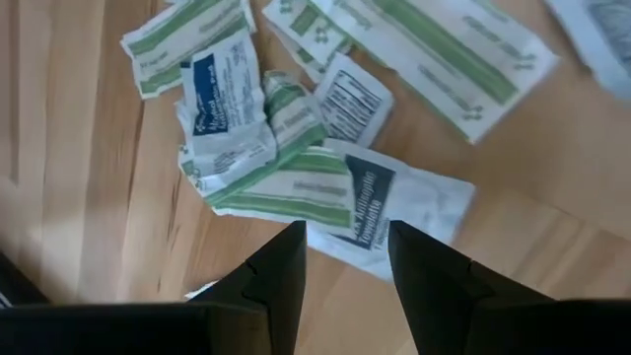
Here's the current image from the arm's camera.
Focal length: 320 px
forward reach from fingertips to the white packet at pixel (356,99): 30 mm
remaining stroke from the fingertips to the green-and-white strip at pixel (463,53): 16 mm
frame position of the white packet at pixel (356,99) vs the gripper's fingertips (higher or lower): higher
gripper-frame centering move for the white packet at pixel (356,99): 2 mm to the right, then 41 mm up
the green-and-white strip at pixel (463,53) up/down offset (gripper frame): 57 mm up
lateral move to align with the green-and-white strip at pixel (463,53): 36 mm to the right
